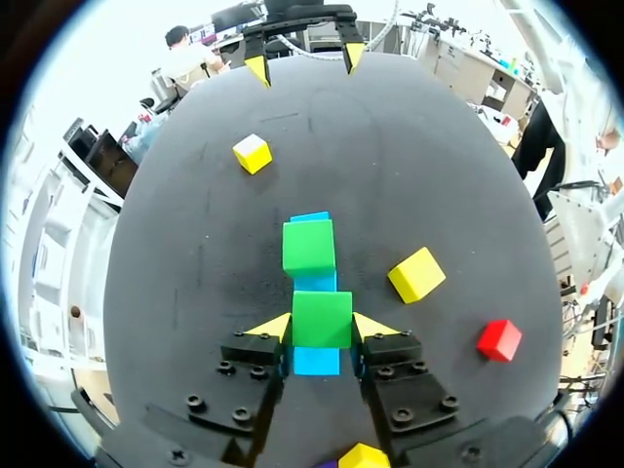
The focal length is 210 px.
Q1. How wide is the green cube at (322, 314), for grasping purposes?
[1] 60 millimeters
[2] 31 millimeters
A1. 2

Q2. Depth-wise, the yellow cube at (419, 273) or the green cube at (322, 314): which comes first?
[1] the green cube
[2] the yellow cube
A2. 1

